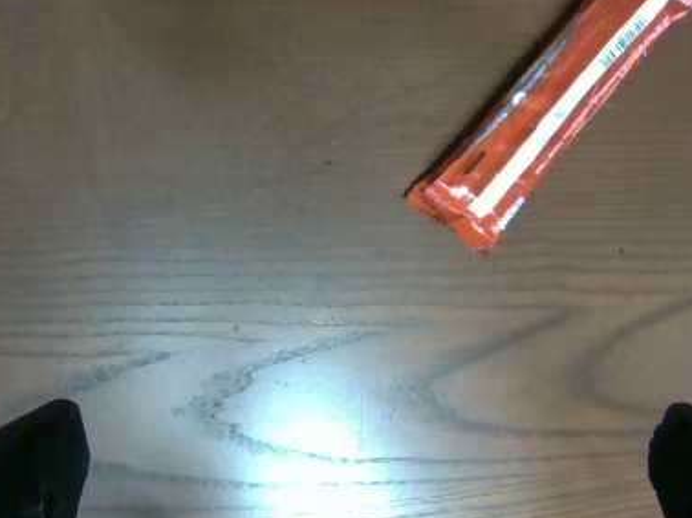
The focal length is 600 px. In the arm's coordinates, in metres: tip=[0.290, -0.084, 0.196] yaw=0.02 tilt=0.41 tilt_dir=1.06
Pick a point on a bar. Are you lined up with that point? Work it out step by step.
Bar: pixel (559, 94)
Where the gripper would land: (273, 250)
Error right in the image ≈ 0.140 m
Error up in the image ≈ 0.079 m
Image right, in the arm's axes = (cos(yaw), sin(yaw)) = (cos(0.02), sin(0.02)) = (1.000, 0.020)
Image up, in the arm's axes = (-sin(yaw), cos(yaw)) = (-0.020, 1.000)
Move = error right * image right + error up * image up = 0.140 * (1.000, 0.020) + 0.079 * (-0.020, 1.000) = (0.138, 0.082) m
New position = tip + move = (0.290, -0.084) + (0.138, 0.082) = (0.428, -0.002) m
Length of the move = sqrt(0.138^2 + 0.082^2) = 0.161 m
Lined up (within 0.02 m)? 0.161 >= 0.02, so no
